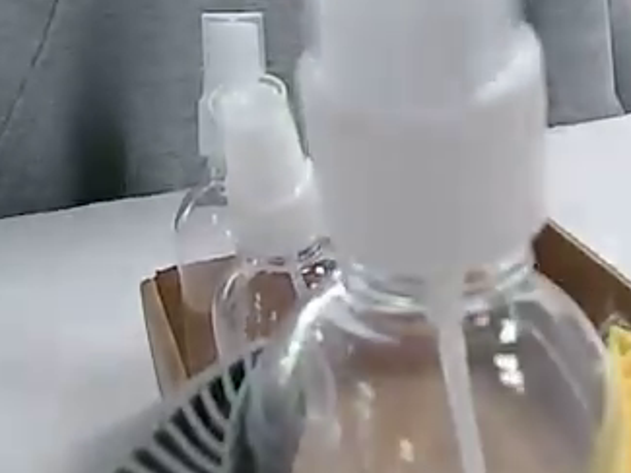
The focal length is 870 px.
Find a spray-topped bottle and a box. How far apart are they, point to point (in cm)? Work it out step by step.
Spray-topped bottle: pixel (233, 55), depth: about 26.2 cm
Box: pixel (181, 340), depth: about 29.8 cm
Offset across the image: about 9.6 cm
Depth offset = 29.8 - 26.2 = 3.6 cm
Straight-line distance = sqrt(offset across the image^2 + depth offset^2) = sqrt(9.6^2 + 3.6^2) = 10.3 cm
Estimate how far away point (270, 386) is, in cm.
10.4
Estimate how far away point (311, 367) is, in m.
0.10
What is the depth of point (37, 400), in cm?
34.6
